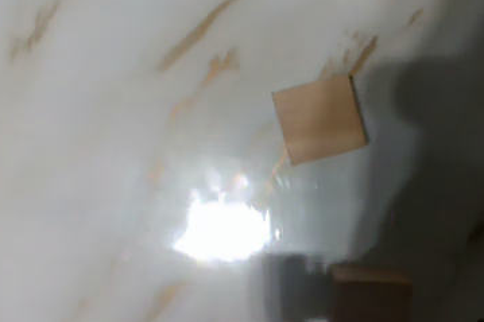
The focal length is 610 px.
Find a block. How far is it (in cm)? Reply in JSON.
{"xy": [316, 105], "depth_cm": 22.8}
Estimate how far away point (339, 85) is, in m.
0.23
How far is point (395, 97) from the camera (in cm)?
25.8
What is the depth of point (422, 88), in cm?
25.8
